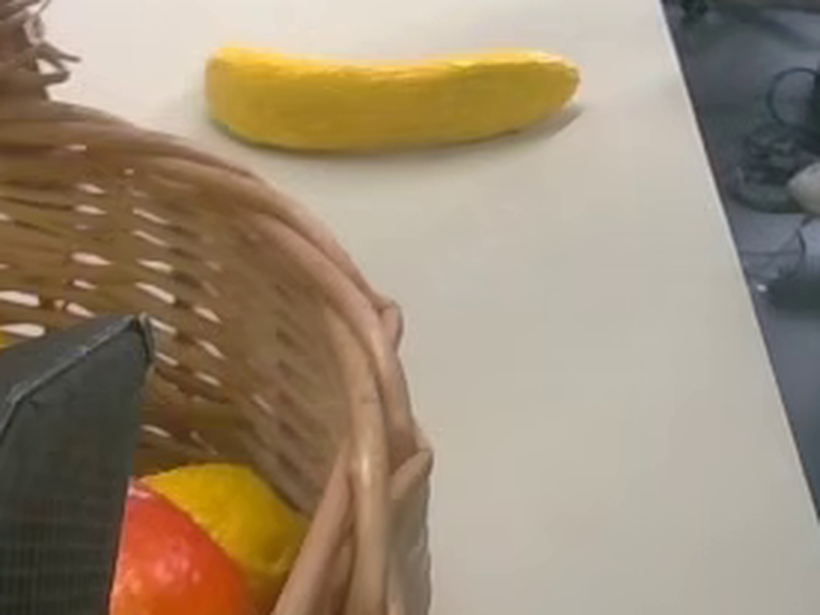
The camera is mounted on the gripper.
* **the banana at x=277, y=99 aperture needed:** 3 centimetres
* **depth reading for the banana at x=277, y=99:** 44 centimetres
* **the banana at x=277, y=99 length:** 14 centimetres
